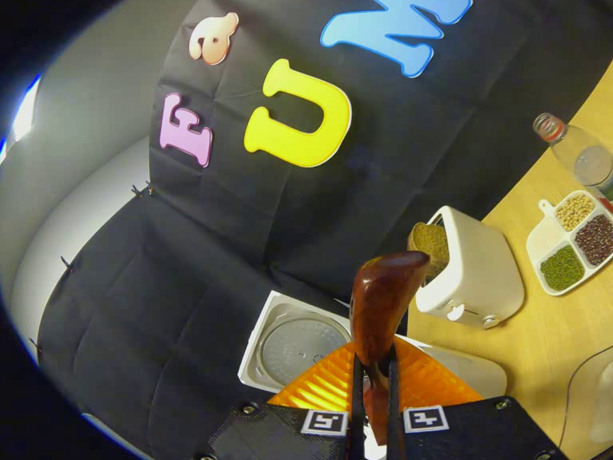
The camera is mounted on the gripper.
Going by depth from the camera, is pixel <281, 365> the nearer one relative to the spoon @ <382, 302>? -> No.
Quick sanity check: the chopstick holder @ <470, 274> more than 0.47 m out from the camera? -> No.
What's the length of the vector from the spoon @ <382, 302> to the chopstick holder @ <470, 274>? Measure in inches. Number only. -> 11.7
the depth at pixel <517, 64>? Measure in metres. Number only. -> 0.328
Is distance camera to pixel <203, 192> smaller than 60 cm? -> No.
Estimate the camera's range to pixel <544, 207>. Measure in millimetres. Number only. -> 335
